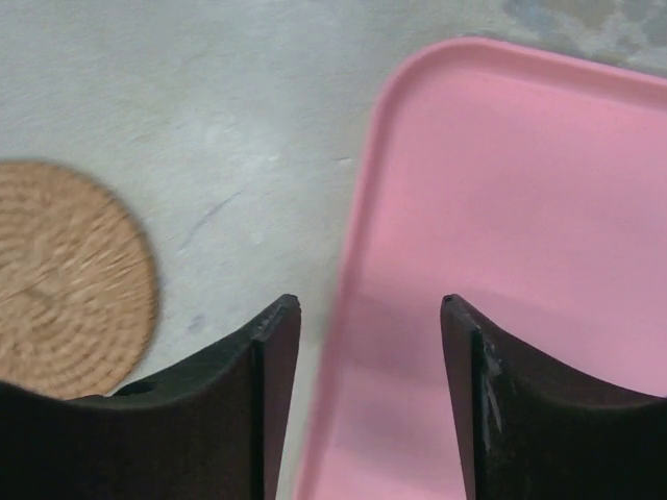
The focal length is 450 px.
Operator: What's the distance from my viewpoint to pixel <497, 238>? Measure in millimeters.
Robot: 168 millimeters.
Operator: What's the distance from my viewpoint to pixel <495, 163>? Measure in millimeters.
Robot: 164 millimeters.
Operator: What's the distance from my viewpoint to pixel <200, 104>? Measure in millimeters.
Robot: 176 millimeters.
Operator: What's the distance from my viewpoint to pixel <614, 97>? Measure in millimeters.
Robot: 157 millimeters.
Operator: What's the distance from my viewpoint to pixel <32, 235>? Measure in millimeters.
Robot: 184 millimeters.
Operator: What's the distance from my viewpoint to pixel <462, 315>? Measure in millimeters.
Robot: 115 millimeters.
